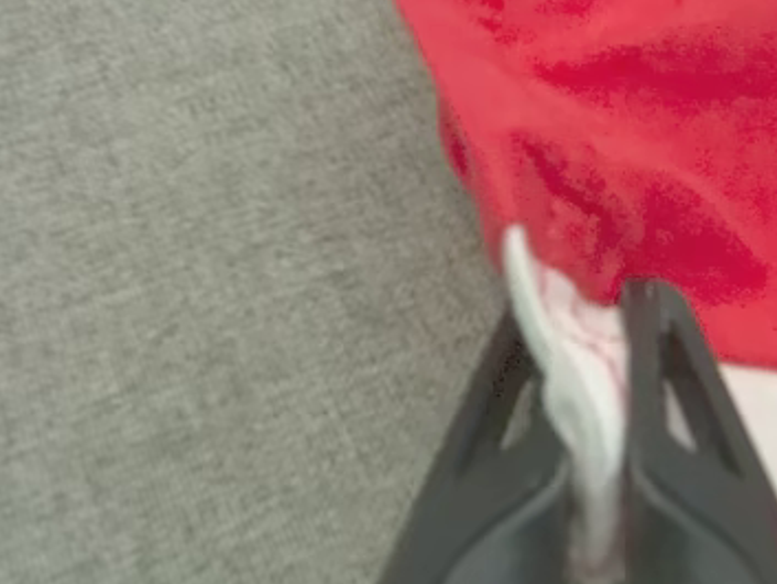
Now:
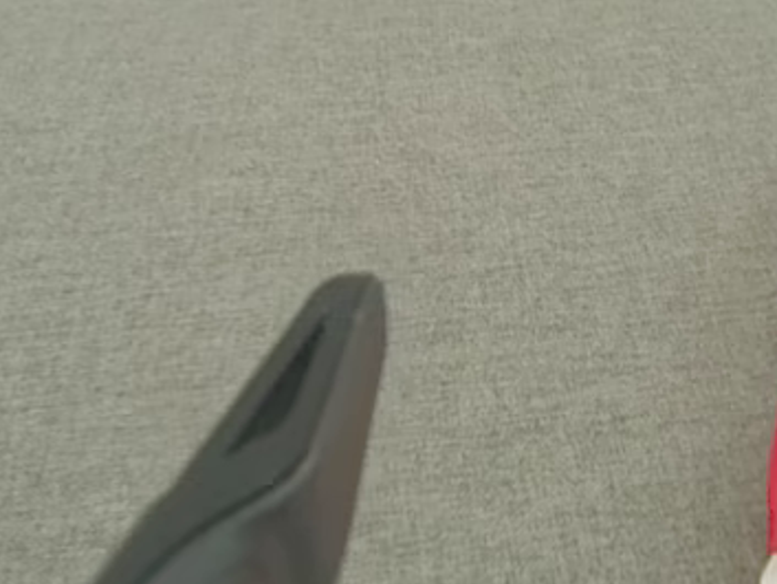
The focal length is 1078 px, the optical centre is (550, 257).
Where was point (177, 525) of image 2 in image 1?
on the gripper
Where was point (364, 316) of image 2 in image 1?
moved
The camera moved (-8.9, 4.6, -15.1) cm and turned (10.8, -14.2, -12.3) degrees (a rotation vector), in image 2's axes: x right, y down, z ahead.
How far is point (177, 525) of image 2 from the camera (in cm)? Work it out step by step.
In image 1: it moves with the camera, so can't triangulate
Depth by eye ~ 7.6 cm
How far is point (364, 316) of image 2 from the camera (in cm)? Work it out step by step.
In image 1: it moved, so can't triangulate
Depth by eye ~ 10.0 cm
